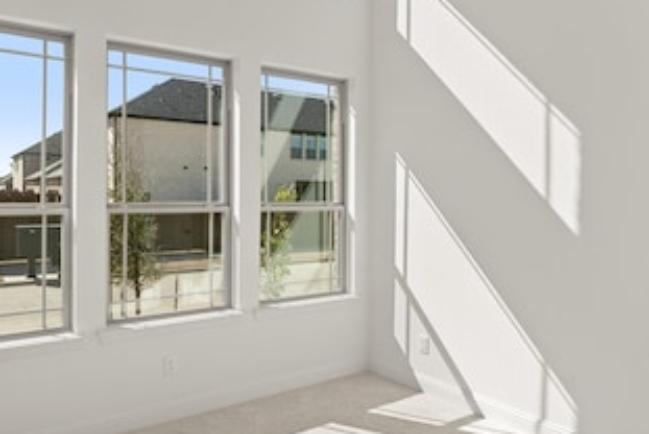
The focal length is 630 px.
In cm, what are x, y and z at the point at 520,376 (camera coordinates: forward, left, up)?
(370, -115, -93)

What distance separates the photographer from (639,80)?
119 inches

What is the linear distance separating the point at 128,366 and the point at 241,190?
4.22ft

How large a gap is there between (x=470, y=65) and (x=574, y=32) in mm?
745

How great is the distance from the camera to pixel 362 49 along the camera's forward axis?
474 cm

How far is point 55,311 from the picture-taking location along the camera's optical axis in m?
3.54

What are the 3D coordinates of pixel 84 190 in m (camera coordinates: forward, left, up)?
(3.51, 1.34, 0.15)

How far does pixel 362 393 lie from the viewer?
4.37 meters

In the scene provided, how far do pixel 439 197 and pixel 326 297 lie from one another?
1188 millimetres

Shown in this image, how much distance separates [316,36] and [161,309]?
217 centimetres

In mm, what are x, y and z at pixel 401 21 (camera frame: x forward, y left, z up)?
(4473, -558, 1409)

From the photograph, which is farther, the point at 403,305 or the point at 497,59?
the point at 403,305

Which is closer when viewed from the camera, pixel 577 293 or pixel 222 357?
pixel 577 293

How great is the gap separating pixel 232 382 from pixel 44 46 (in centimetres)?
234

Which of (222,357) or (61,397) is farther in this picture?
(222,357)

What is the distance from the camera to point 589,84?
3.24 metres

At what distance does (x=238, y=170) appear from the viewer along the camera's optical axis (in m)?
4.16

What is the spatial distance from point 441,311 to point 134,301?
1.99 metres

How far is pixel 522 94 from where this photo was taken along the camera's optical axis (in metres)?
3.60

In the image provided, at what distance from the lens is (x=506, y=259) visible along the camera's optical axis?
3.75 metres

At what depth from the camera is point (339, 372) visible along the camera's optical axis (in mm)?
4715
